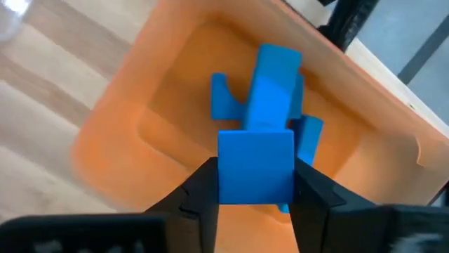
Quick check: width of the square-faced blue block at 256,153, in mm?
30 mm
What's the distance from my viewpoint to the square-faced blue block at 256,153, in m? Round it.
0.09 m
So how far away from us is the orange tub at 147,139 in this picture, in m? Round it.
0.18 m
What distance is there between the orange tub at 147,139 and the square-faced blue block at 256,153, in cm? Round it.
12 cm
